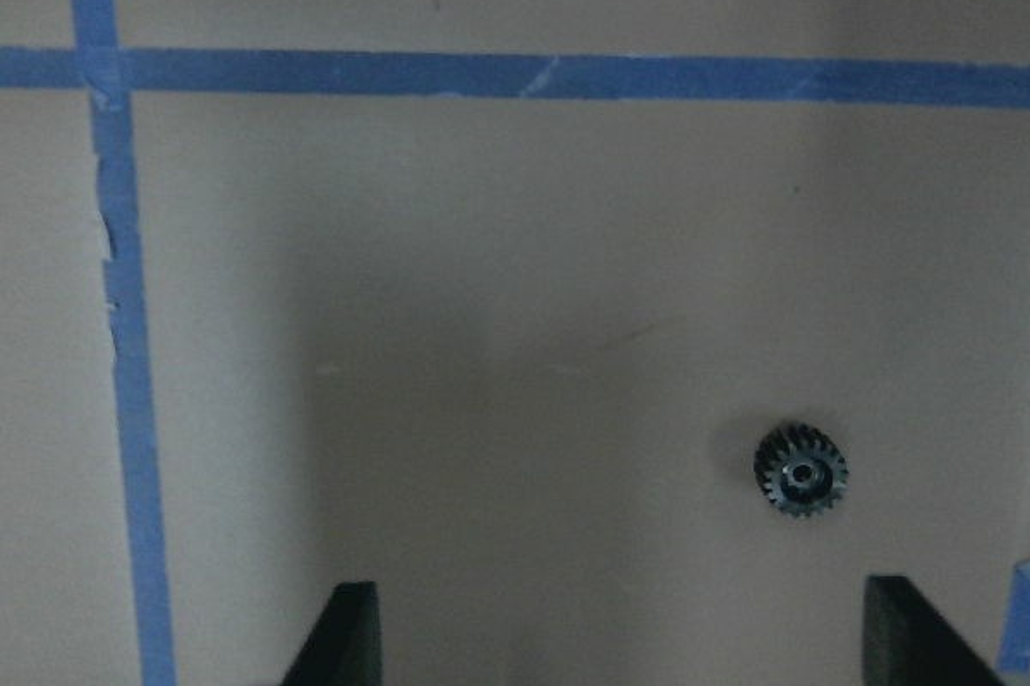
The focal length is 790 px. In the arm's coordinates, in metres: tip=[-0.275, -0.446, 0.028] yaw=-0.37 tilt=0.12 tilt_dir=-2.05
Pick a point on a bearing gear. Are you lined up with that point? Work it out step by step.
Bearing gear: at (802, 470)
Where the gripper would land: (606, 508)
Gap right in the picture ≈ 0.048 m
Gap up in the picture ≈ 0.010 m
Picture right, in the arm's axes = (cos(yaw), sin(yaw)) = (cos(-0.37), sin(-0.37)) = (0.932, -0.362)
Picture up, in the arm's axes = (-sin(yaw), cos(yaw)) = (0.362, 0.932)
Move = gap right × picture right + gap up × picture up = 0.048 × (0.932, -0.362) + 0.010 × (0.362, 0.932) = (0.048, -0.008) m
Goal = tip + move = (-0.275, -0.446) + (0.048, -0.008) = (-0.227, -0.454) m
Length of the move = √(0.048² + (-0.008)²) = 0.049 m
Lined up (within 0.02 m)? 0.049 ≥ 0.02, so no
